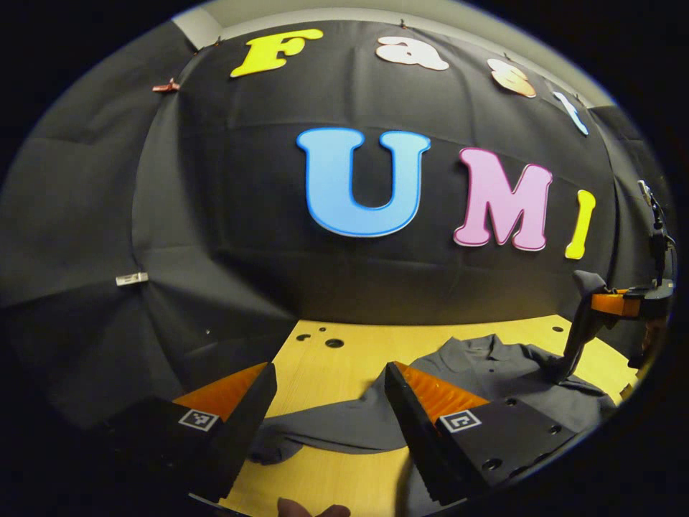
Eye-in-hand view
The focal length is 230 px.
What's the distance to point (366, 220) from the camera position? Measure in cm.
56.1 cm
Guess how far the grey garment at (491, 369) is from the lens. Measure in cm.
42.5 cm
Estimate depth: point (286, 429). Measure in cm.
27.3 cm
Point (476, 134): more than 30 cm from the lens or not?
yes
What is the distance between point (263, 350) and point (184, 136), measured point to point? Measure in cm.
83.4 cm
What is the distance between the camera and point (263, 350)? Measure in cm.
68.5 cm
